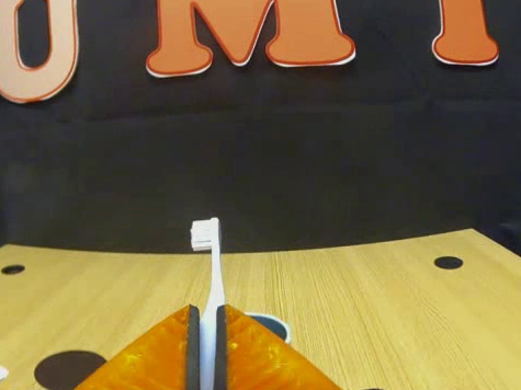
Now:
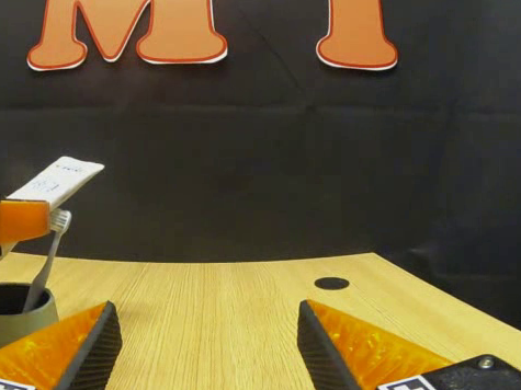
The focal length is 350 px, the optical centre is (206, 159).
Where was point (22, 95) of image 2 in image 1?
[139, 102]
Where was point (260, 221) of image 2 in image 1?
[385, 209]
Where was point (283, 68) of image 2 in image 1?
[404, 66]
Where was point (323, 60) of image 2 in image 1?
[438, 58]
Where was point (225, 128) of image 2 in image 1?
[356, 126]
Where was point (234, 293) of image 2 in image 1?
[375, 278]
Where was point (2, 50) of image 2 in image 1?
[107, 56]
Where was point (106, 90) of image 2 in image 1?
[232, 94]
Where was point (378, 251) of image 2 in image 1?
[476, 227]
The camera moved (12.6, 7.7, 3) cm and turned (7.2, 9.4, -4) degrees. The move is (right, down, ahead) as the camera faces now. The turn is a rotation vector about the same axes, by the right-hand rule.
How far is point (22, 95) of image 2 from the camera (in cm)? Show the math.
In image 1: (139, 102)
Lens distortion: too large to triangulate
Depth by eye: about 54.5 cm
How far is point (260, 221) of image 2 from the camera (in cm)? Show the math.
In image 1: (385, 209)
Lens distortion: too large to triangulate
Depth by eye: about 55.8 cm
